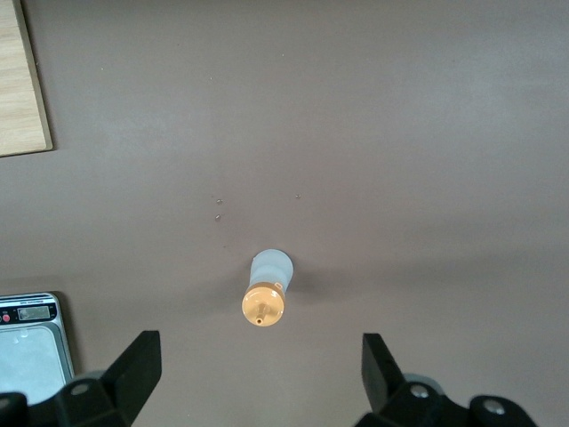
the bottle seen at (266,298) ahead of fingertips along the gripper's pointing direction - 0.252m
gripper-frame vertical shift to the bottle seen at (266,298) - 0.073m down
